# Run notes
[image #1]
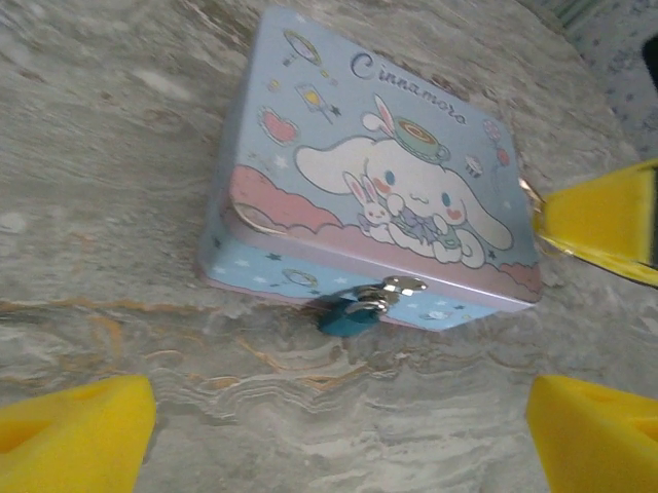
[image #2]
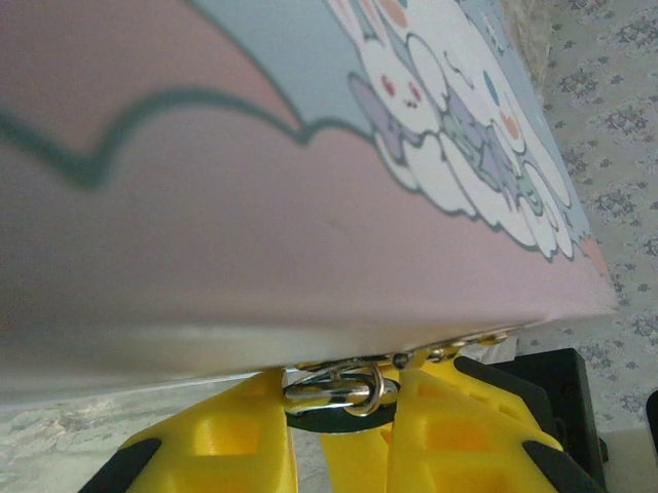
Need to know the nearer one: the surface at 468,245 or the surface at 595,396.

surface at 468,245

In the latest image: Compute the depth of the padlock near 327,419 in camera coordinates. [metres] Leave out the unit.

0.081

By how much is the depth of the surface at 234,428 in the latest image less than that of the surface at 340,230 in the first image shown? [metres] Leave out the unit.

0.088

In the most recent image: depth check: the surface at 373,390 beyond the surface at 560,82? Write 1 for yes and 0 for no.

0

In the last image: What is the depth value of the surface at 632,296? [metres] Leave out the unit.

0.530

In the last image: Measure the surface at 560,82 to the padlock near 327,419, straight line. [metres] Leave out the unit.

0.640

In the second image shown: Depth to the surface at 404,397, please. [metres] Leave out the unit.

0.078

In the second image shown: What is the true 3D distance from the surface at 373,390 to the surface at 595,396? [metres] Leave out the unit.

0.636

